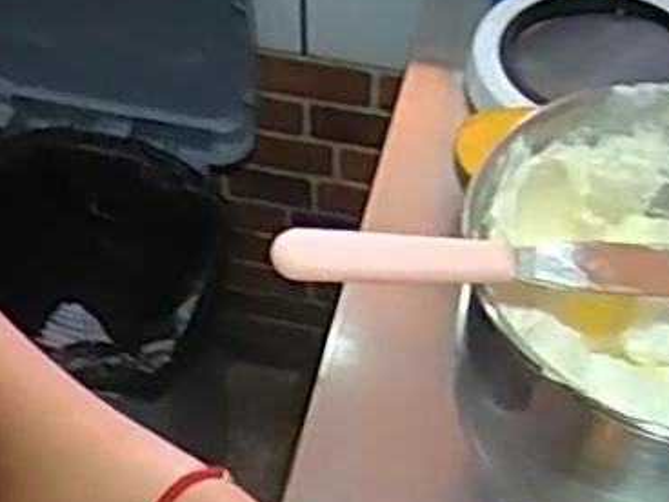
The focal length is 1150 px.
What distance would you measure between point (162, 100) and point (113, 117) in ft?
0.219

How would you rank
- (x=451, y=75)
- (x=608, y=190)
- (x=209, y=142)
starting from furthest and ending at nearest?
(x=209, y=142), (x=451, y=75), (x=608, y=190)

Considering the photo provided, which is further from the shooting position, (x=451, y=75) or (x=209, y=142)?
(x=209, y=142)

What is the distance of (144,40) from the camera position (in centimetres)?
123.1

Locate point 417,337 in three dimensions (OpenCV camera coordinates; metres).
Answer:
(0.107, 0.112, 1.473)

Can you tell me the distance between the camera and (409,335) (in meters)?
1.476

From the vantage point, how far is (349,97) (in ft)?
4.059

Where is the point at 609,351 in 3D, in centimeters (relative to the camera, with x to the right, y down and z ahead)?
(14.8, 5.4, 60.8)

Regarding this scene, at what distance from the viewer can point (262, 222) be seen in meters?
1.404

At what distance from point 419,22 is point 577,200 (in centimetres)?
52.6

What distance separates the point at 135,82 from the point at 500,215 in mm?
740

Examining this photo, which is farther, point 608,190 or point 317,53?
point 317,53

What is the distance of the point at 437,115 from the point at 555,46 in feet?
0.713

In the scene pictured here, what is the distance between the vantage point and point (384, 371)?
1.502 metres

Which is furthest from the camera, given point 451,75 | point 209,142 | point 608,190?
point 209,142

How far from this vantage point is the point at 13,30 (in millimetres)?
1257

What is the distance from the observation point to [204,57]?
1.229 metres

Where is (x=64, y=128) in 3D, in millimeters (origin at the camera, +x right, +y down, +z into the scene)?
(-305, -138, 1314)

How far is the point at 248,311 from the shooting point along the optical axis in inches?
60.38

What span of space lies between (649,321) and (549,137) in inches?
4.42

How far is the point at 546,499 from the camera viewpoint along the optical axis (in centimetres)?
57.7

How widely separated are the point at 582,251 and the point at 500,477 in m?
0.145
